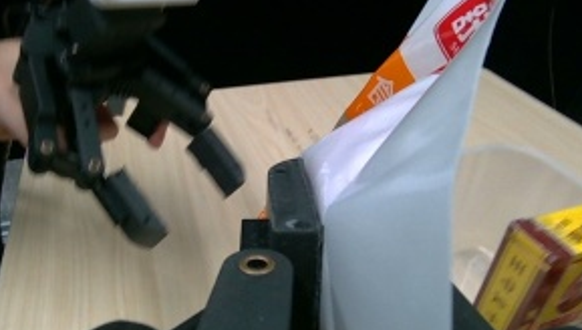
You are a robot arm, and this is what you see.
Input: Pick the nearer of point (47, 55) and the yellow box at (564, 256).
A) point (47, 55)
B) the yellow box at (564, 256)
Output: B)
